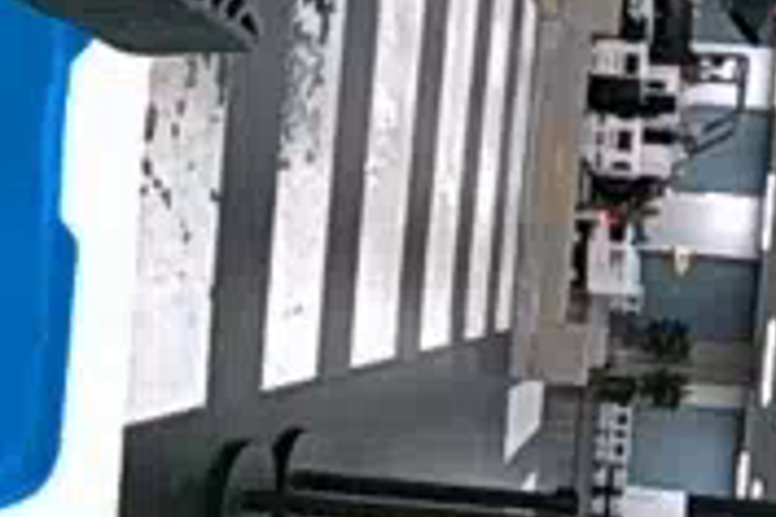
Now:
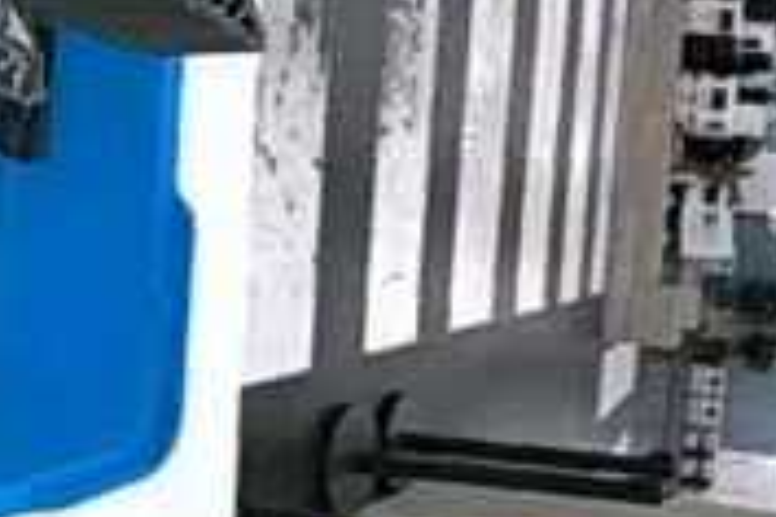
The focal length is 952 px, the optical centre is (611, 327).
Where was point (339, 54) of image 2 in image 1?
[238, 87]
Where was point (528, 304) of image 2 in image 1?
[432, 340]
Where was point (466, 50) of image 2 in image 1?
[371, 84]
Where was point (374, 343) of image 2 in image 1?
[272, 379]
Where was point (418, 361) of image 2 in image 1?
[318, 397]
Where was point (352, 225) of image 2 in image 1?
[251, 259]
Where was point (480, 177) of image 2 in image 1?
[384, 212]
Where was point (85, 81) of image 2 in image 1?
out of view
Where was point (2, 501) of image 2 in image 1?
out of view
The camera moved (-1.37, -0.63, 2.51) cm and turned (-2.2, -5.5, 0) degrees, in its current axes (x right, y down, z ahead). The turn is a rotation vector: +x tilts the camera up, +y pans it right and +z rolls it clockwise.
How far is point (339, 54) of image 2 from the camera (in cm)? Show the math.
Match in image 1: (238, 87)
Lens distortion: small
Corrected for the turn = (238, 87) rotated by (2.2, 5.5, 0) degrees = (337, 56)
Parallax in x = 337 - 339 = -2 px, too small to triangulate
Depth ≈ 236.4 cm
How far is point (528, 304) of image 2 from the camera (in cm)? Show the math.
Match in image 1: (432, 340)
Lens distortion: small
Corrected for the turn = (432, 340) rotated by (2.2, 5.5, 0) degrees = (525, 303)
Parallax in x = 525 - 528 = -3 px, too small to triangulate
Depth ≈ 450.0 cm
